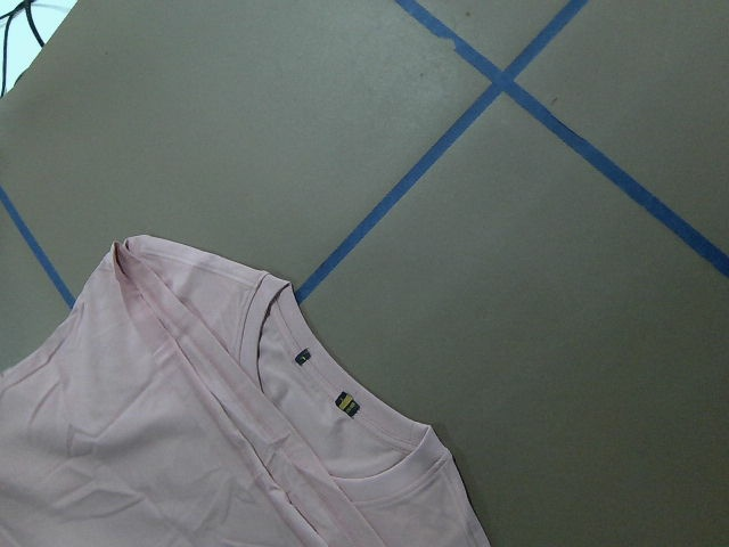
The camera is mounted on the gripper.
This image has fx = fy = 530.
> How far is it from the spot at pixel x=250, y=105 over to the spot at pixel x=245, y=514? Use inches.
Best guess: 13.3 inches.
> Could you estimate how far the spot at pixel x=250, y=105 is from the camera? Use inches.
That's 18.0 inches.
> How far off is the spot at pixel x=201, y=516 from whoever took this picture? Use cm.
About 42.9 centimeters.
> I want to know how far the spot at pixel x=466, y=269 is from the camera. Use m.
0.375 meters.
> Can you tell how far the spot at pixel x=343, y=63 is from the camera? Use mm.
Roughly 429 millimeters from the viewpoint.
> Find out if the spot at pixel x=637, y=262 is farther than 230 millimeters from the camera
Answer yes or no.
Yes.
